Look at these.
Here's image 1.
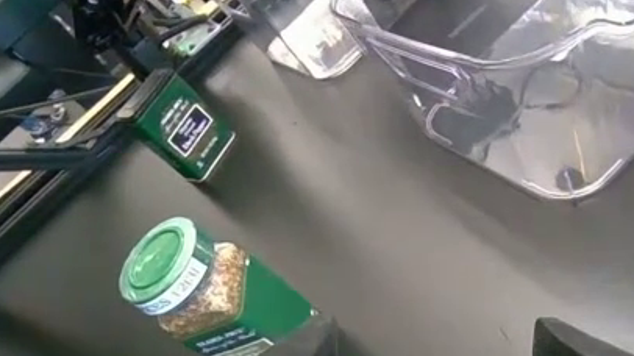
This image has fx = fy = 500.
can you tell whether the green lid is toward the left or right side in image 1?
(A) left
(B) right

A

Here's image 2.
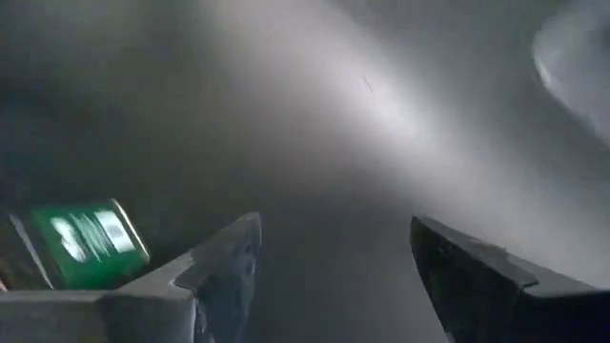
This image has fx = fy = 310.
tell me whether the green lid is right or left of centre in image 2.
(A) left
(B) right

A

